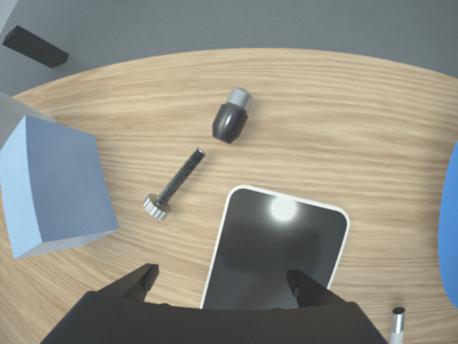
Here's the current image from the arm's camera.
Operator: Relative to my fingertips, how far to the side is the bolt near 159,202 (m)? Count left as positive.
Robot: 0.041
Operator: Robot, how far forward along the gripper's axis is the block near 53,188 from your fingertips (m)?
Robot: 0.008
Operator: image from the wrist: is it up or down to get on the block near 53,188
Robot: up
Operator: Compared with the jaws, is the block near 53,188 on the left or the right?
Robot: left
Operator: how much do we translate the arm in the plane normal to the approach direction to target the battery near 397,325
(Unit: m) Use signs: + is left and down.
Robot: [-0.115, 0.046]
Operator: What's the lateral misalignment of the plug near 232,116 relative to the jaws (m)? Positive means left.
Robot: -0.005
